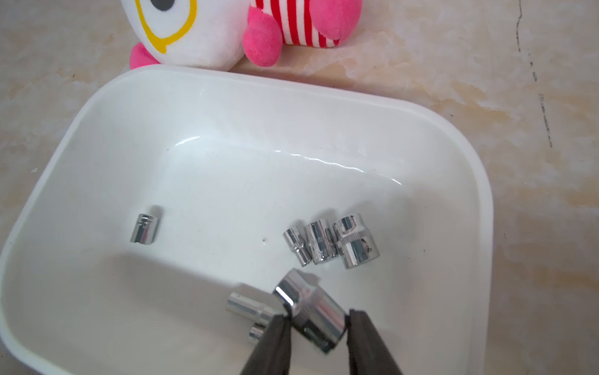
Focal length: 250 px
Is the socket located at (304, 303) set back farther from the camera than the storage box located at (266, 84)? no
Give the depth of the point at (504, 158) relative to the camera. The point at (504, 158) sits about 17.5 centimetres away.
I need to know which of the point at (131, 99) and the point at (411, 319) is farther from the camera. the point at (131, 99)
How far from the camera would you say the point at (449, 35) is? Maybe 21.6 centimetres.
